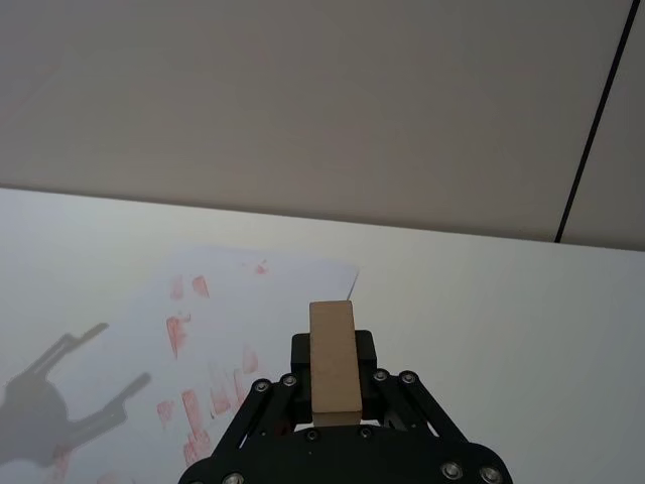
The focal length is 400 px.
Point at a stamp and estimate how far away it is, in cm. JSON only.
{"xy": [333, 357], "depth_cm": 14.6}
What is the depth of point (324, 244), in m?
0.407
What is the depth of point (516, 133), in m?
0.353
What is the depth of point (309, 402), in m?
0.138
